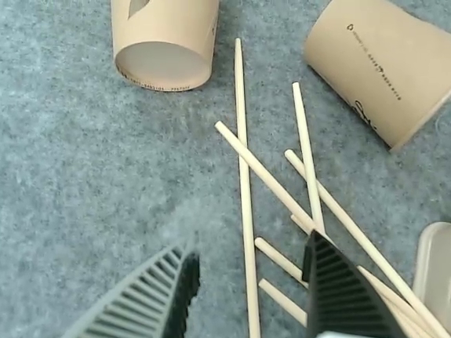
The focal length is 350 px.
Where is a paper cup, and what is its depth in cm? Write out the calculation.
Position in the image: (165, 40)
Endpoints: (113, 45), (214, 45)
Apparent size = 214 - 113 = 101 px
True size ~ 5.3 cm
Depth = focal length * true size / apparent size = 350 * 5.3 / 101 = 18.4 cm
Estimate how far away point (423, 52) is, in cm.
17.6
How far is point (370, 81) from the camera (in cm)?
19.7
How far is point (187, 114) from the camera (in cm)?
21.7
